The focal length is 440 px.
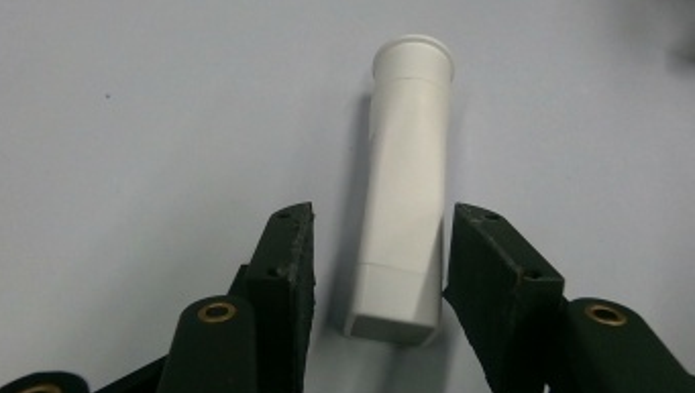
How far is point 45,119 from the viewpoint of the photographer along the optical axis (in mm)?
142

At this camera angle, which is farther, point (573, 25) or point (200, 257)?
point (573, 25)

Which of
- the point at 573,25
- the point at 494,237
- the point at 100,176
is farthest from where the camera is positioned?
the point at 573,25

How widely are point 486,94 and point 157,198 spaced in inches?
4.67

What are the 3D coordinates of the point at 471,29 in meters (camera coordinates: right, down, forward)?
(0.052, -0.070, 0.187)

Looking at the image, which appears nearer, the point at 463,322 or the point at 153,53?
the point at 463,322

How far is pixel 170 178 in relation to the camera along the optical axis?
133 millimetres

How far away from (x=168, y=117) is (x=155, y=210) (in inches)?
1.45

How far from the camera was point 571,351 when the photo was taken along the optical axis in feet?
0.208

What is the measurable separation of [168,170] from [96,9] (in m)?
0.090

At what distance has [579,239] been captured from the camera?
0.132 meters

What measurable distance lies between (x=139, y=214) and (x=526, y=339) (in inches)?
4.12

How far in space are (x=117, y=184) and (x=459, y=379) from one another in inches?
4.31

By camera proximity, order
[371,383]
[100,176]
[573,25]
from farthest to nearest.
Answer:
1. [573,25]
2. [100,176]
3. [371,383]

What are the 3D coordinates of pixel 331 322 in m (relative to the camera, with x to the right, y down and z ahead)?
(-0.004, 0.032, 0.111)

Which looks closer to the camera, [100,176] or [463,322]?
[463,322]

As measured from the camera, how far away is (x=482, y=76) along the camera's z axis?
170 millimetres

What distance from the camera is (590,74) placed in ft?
0.579

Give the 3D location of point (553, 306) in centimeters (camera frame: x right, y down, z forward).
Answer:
(3.3, 1.8, 7.0)

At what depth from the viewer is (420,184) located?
0.367 feet

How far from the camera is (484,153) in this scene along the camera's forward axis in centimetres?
14.8

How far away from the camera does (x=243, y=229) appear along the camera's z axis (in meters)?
0.125
